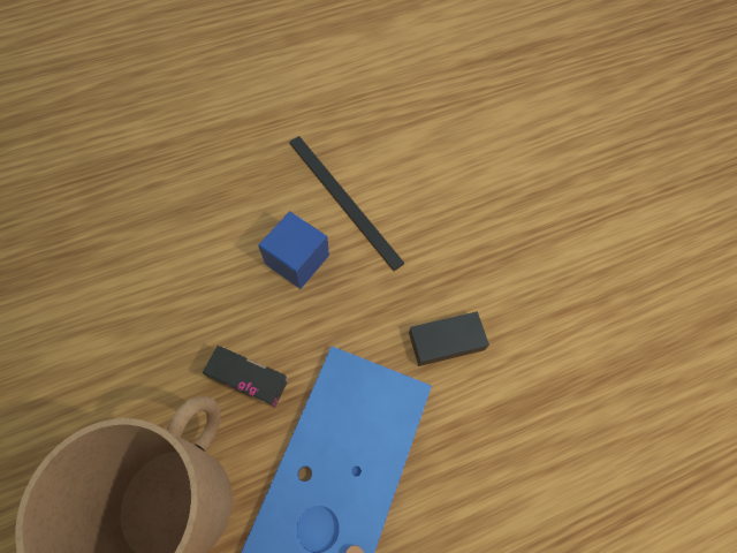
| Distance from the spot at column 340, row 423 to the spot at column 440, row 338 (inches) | 4 |
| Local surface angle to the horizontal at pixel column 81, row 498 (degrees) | 87 |
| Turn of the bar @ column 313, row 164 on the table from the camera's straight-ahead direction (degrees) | 40 |
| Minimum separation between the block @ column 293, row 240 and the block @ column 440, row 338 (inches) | 4 |
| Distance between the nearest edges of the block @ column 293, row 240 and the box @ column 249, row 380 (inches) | 3 |
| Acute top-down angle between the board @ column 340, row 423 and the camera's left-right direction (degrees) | 68 |
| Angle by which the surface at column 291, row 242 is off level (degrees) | 0 |
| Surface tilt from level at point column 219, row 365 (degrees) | 0 |
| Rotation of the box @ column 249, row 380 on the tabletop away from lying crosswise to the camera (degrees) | 23 |
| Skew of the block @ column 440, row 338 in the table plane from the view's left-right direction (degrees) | 14 |
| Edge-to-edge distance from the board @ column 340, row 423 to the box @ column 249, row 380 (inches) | 1 |
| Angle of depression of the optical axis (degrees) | 67 |
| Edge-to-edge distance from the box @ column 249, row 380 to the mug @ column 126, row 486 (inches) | 1 |
